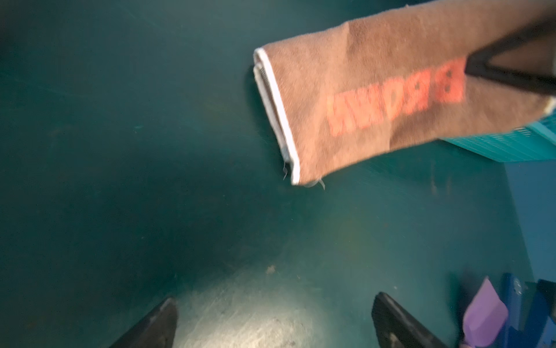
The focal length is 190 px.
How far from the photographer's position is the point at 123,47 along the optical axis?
0.483 feet

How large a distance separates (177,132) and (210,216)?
6.8cm

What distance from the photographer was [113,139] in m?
0.135

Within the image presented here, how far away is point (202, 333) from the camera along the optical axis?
13.9cm

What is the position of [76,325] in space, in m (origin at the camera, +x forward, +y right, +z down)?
(0.112, -0.115, 0.076)

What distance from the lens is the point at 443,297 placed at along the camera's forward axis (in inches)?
10.59

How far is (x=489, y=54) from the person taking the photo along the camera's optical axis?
6.54 inches

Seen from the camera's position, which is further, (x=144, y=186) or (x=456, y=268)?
(x=456, y=268)

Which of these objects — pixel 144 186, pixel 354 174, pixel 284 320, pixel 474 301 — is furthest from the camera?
pixel 474 301

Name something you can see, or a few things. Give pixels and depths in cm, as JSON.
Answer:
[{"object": "brown towel", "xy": [370, 69], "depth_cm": 18.9}]

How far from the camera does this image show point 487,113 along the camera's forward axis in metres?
0.185

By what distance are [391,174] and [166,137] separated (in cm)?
26.7

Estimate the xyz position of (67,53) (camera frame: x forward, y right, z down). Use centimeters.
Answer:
(13.2, -14.1, -8.3)

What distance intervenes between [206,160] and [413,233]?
27.7 cm

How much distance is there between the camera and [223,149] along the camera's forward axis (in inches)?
6.61

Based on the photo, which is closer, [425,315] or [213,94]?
[213,94]

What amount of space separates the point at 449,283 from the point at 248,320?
11.98 inches

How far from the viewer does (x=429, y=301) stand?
0.254 m
